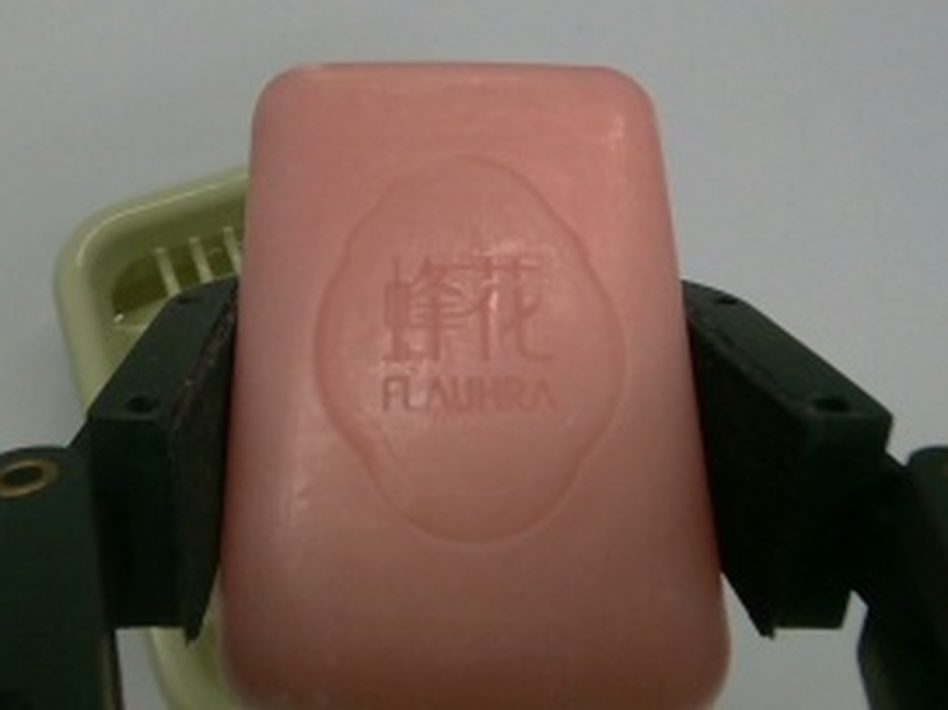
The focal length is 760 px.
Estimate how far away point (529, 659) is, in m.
0.066
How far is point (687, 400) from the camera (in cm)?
7.6
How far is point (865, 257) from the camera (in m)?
0.225
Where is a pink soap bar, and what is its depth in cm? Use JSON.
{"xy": [474, 554], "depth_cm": 6.7}
